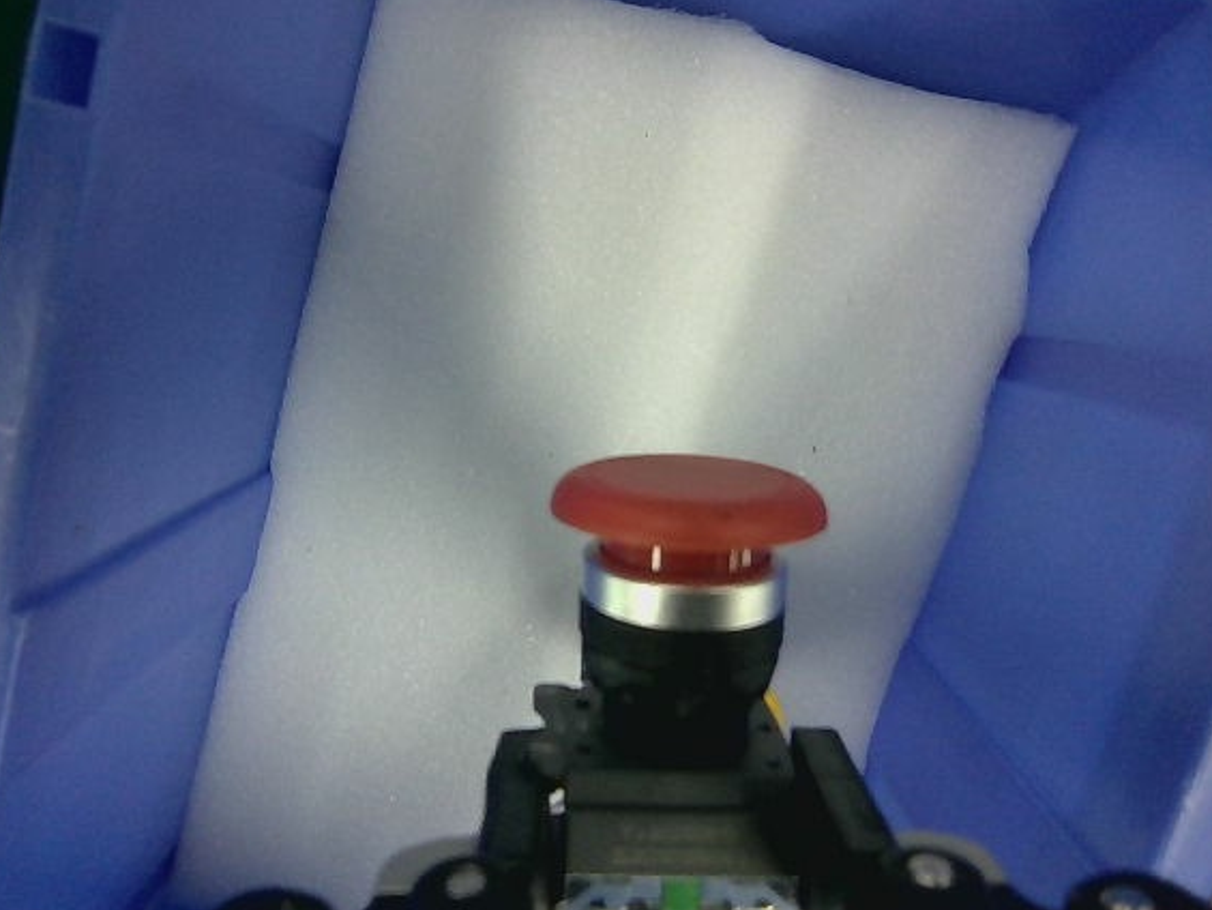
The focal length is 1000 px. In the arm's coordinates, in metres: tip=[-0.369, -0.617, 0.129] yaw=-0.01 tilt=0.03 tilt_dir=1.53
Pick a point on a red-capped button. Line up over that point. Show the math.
Red-capped button: at (672, 516)
Going straight down, the gripper lands at: (667, 788)
Error right in the picture ≈ 0.002 m
Error up in the picture ≈ 0.046 m
Picture right, in the arm's axes = (cos(yaw), sin(yaw)) = (cos(-0.01), sin(-0.01)) = (1.000, -0.010)
Picture up, in the arm's axes = (-sin(yaw), cos(yaw)) = (0.010, 1.000)
Move = error right * picture right + error up * picture up = 0.002 * (1.000, -0.010) + 0.046 * (0.010, 1.000) = (0.002, 0.046) m
Target = tip + move = (-0.369, -0.617) + (0.002, 0.046) = (-0.367, -0.571) m
Distance to move = sqrt(0.002^2 + 0.046^2) = 0.046 m
Already lined up (within 0.02 m)? 0.046 >= 0.02, so no
